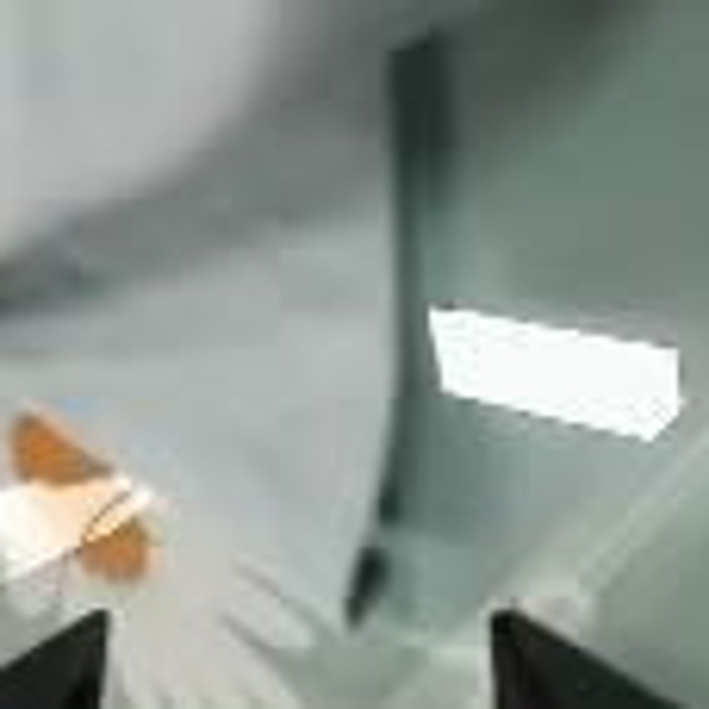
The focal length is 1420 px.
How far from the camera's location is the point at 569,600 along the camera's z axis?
0.20 m

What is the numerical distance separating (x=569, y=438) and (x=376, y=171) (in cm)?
4.3

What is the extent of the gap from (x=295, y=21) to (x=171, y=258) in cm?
5.7

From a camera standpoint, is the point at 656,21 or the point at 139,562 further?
the point at 139,562

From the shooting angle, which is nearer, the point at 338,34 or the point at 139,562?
the point at 338,34

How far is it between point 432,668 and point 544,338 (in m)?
0.08

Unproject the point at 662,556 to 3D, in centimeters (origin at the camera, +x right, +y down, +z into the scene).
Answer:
(3.9, 2.6, 18.2)

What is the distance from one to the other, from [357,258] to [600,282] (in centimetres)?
3.9

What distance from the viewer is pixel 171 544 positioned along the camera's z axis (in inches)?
10.96

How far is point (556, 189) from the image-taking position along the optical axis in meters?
0.16

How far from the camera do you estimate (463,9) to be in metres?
0.16

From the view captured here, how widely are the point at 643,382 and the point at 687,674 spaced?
44 millimetres

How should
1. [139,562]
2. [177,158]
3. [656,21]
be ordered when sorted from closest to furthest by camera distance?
1. [656,21]
2. [177,158]
3. [139,562]

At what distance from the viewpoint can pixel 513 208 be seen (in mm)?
170

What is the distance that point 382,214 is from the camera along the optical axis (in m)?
0.19

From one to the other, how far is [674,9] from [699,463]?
0.06 metres

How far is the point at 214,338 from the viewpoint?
23.1 cm

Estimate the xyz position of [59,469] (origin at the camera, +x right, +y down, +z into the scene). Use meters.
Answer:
(-0.061, 0.024, 0.293)

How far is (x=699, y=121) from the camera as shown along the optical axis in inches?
5.79

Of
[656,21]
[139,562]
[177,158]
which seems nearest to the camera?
[656,21]

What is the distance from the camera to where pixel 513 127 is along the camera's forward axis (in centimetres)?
16.4

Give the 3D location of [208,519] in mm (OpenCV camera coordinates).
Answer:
(-27, 31, 263)

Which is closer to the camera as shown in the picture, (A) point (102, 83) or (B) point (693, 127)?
(B) point (693, 127)
